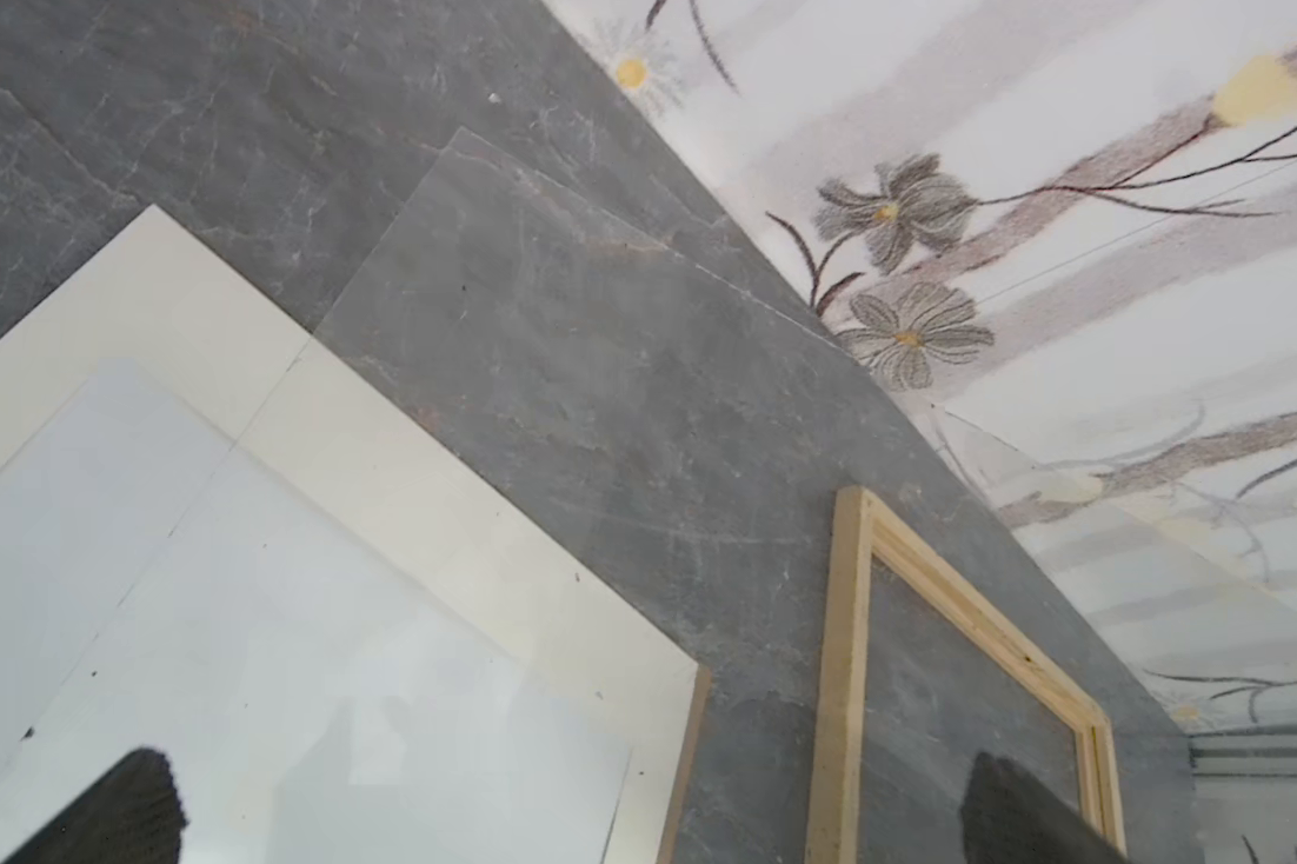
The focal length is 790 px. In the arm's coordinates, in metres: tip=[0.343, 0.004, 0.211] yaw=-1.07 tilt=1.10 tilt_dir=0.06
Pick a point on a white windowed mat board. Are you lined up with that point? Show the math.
White windowed mat board: at (577, 663)
Where the gripper would land if lowered vertically: (125, 786)
Offset right in the image ~ 0.167 m
Offset up in the image ~ 0.043 m
Image right, in the arm's axes = (cos(yaw), sin(yaw)) = (cos(-1.07), sin(-1.07)) = (0.480, -0.877)
Image up, in the arm's axes = (-sin(yaw), cos(yaw)) = (0.877, 0.480)
Move = offset right * image right + offset up * image up = 0.167 * (0.480, -0.877) + 0.043 * (0.877, 0.480) = (0.118, -0.126) m
Goal = tip + move = (0.343, 0.004) + (0.118, -0.126) = (0.461, -0.122) m
Distance to move = sqrt(0.118**2 + (-0.126)**2) = 0.173 m
Lined up (within 0.02 m)? 0.173 >= 0.02, so no
